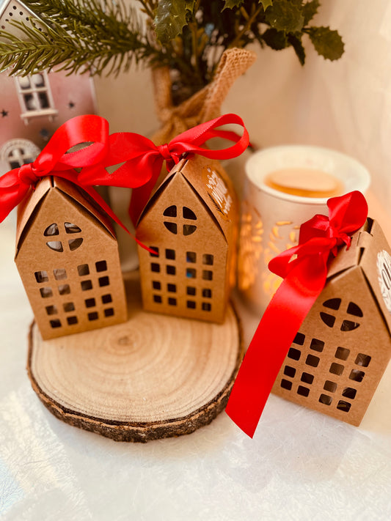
Tell me how wide the decorative miniature house ornament at pixel column 189, row 242 is.
=> 0.067 meters
What does the red ribbon at pixel column 292, row 303 measure across?
=> 0.023 meters
Could you tell me the width of the round wood slice?
=> 0.140 meters
I wonder which is bigger, the white ceramic candle holder or the red ribbon at pixel column 292, row 303.
=> The red ribbon
Any idea how far the round wood slice at pixel column 139, row 374 is from the red ribbon at pixel column 292, row 303?
=> 0.123 meters
i need the depth for the round wood slice
=> 0.466 meters
If you measured the decorative miniature house ornament at pixel column 189, row 242 with a tape, what would you get along its longest side?
=> 0.109 meters
